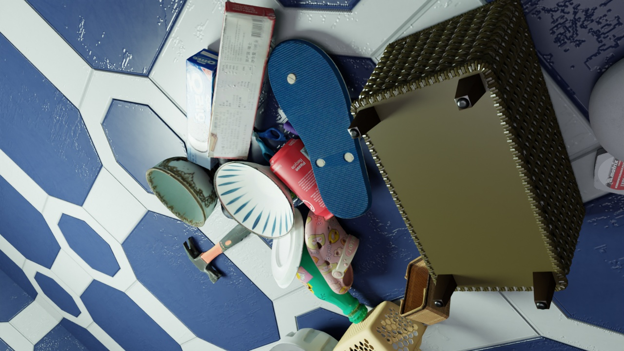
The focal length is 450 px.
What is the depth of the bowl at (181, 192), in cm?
93.1
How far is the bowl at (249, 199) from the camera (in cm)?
84.3
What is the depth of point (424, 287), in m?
0.75
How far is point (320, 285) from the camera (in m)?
0.90
